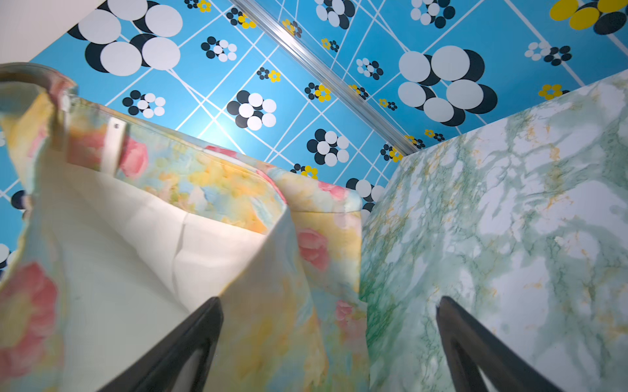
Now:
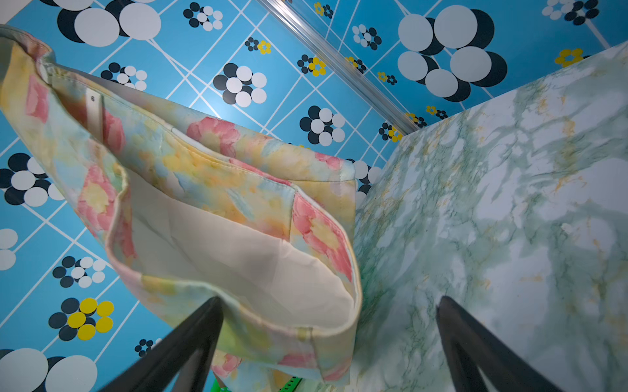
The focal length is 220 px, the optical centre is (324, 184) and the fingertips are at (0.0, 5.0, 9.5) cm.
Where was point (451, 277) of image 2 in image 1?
[460, 288]
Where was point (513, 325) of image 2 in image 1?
[519, 327]
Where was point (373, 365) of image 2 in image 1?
[391, 375]
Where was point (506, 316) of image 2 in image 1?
[513, 319]
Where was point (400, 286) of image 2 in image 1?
[412, 299]
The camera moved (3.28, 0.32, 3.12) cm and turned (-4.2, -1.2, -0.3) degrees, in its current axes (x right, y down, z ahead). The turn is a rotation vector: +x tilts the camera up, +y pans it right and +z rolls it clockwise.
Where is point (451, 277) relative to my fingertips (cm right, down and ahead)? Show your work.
In image 1: (460, 288)
Lens distortion: small
Corrected for the turn = (460, 288) rotated by (4.2, 1.2, 0.3) degrees = (462, 271)
Shift in x = 462 − 451 = 11 px
Pixels from centre = 462 − 324 = 138 px
Depth = (focal length × move right − pixels from centre × move ahead) / shift = (220 × 3.28 − 138 × 3.12) / 11 = (721.6 − 430.56) / 11 = 291.04 / 11 = 26.5 cm
Right of the camera ≈ 15.2 cm
Down from the camera ≈ 10.6 cm
From the fingertips = (right, down, depth) − fingertips = (15.2, 10.6, 26.5) − (0.0, 5.0, 9.5) = (15.2, 5.6, 17.0) cm
Between the fingers? no
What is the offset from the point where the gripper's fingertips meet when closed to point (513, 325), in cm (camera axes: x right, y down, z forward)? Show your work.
In image 1: (519, 327)
Lens distortion: small
Corrected for the turn = (519, 327) rotated by (4.2, 1.2, 0.3) degrees = (518, 308)
Shift in y = 308 − 325 = -17 px
Pixels from centre = 308 − 184 = 124 px
Depth = (focal length × move down − pixels from centre × move ahead) / shift = (220 × 0.32 − 124 × 3.12) / (-17) = (70.4 − 386.88) / (-17) = -316.48 / (-17) = 18.6 cm
Right of the camera ≈ 15.9 cm
Down from the camera ≈ 11.2 cm
From the fingertips = (right, down, depth) − fingertips = (15.9, 11.2, 18.6) − (0.0, 5.0, 9.5) = (15.9, 6.2, 9.1) cm
Between the fingers? no
